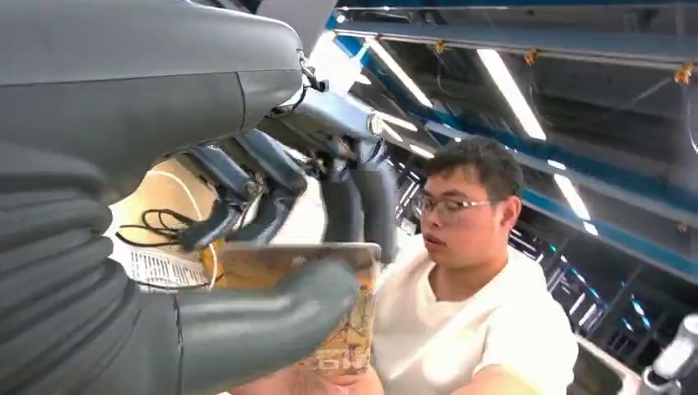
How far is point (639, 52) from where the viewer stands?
1.96 m

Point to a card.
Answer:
[350,336]

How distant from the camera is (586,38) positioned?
2205 millimetres
